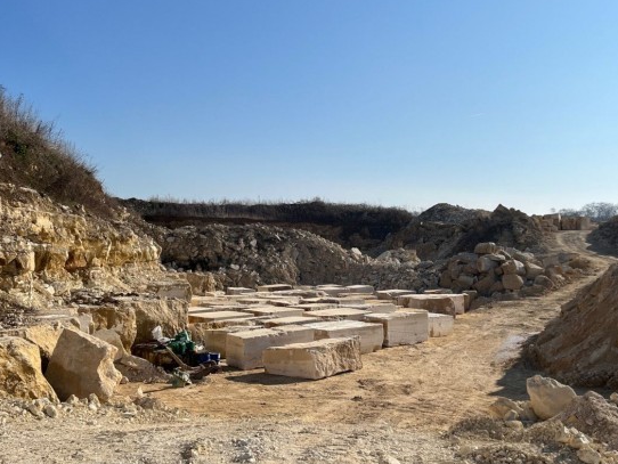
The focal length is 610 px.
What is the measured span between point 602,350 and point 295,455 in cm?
567

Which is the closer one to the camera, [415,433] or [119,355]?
[415,433]

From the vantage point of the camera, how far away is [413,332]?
36.2ft

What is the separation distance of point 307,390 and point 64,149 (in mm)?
8898

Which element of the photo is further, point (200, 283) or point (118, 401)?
point (200, 283)

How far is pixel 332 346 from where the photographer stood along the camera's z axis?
8.37m

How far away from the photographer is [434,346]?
1098 cm

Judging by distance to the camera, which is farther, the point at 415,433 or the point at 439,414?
the point at 439,414

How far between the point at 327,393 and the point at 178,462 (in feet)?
12.3

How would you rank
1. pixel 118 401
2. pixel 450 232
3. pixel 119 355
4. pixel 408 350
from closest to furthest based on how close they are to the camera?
pixel 118 401, pixel 119 355, pixel 408 350, pixel 450 232

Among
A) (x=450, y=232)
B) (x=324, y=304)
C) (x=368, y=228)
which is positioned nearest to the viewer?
(x=324, y=304)

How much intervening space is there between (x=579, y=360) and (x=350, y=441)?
506cm

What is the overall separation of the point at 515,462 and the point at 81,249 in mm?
7635

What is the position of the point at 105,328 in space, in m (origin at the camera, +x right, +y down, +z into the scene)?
(-2.70, 1.29, 8.09)

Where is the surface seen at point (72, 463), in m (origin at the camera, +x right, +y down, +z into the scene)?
(-1.41, 1.38, 3.62)

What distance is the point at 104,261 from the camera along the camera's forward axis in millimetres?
10302

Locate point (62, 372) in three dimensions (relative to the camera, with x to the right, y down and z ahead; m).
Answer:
(-2.40, 1.37, 5.93)

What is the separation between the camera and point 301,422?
17.6 ft

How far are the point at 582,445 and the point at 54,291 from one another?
6.81 meters

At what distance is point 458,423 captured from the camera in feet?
16.7

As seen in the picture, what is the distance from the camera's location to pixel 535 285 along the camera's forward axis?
667 inches

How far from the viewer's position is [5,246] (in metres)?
7.17

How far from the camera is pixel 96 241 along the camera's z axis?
9963 millimetres
